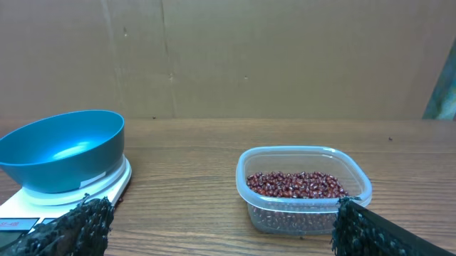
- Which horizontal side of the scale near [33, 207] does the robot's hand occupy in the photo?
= right
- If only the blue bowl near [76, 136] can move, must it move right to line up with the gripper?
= Yes
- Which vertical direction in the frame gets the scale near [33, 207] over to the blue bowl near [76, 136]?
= up
